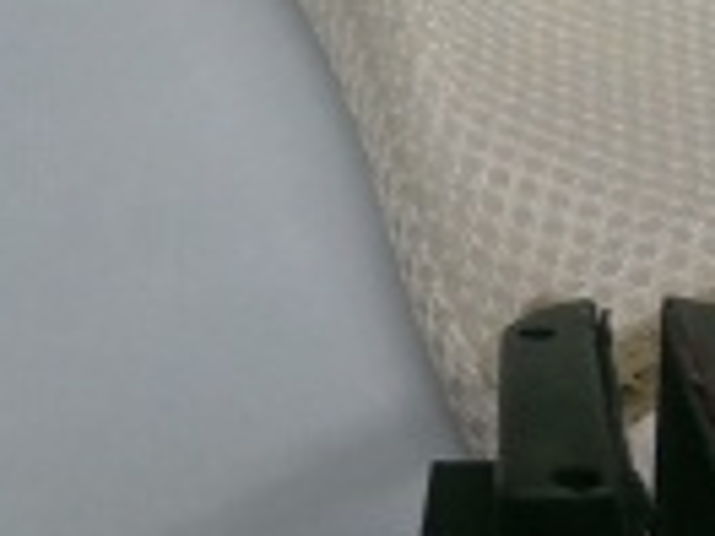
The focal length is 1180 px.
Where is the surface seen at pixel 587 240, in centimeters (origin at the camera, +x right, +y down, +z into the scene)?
(3.0, -0.4, 15.2)

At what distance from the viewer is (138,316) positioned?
0.540 ft

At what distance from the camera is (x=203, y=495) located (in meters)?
0.150

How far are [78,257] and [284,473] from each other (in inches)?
1.73

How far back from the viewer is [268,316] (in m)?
0.165

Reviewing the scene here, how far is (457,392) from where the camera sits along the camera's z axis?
0.150 meters

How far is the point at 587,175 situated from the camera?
0.530ft

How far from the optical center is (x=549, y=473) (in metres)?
0.081

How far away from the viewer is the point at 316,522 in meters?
0.148

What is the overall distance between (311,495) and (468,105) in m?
0.059

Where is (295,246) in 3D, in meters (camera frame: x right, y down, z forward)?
(-0.008, -0.003, 0.171)

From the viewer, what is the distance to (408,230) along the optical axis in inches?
6.43

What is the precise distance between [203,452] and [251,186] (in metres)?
0.043

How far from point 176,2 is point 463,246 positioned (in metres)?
0.072

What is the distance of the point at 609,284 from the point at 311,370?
4.2 cm

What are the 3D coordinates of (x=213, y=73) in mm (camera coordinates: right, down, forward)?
(-21, -30, 189)

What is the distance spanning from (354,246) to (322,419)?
0.028 m

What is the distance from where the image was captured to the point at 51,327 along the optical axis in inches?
6.44
